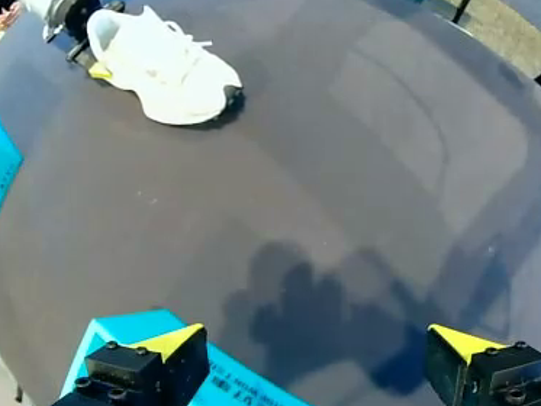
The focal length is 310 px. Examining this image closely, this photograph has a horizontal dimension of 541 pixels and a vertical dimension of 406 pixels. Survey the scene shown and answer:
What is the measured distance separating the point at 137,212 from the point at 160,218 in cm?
3.8

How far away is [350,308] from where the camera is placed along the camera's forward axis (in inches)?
12.87

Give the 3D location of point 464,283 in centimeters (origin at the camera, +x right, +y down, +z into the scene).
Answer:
(23.9, 10.1, 31.7)

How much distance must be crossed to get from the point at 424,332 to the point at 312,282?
151 millimetres

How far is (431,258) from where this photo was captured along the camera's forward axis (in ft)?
1.085

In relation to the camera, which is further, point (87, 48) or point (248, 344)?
point (87, 48)

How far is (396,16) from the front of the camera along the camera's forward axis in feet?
1.417

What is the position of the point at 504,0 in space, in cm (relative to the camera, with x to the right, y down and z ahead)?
(156.5, -149.3, 133.9)

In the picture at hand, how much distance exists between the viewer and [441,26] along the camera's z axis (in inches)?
16.61

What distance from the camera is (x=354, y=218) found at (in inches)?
13.88

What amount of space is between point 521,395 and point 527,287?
39.6 cm

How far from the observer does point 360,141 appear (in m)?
0.377

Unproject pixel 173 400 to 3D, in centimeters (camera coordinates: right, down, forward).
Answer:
(-3.4, 6.3, 8.1)

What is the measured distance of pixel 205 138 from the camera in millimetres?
398

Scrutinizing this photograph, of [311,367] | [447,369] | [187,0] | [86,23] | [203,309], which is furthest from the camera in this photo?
[187,0]

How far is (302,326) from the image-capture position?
327 mm

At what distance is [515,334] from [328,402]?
0.271 meters

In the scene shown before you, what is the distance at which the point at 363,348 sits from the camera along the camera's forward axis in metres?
0.313

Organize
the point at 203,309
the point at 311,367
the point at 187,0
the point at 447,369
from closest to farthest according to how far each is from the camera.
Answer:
the point at 447,369 → the point at 311,367 → the point at 203,309 → the point at 187,0

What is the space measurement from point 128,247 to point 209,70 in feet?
0.803

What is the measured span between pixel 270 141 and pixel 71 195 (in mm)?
314

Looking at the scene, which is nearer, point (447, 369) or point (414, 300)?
point (447, 369)

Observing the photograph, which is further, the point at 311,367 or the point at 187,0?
the point at 187,0
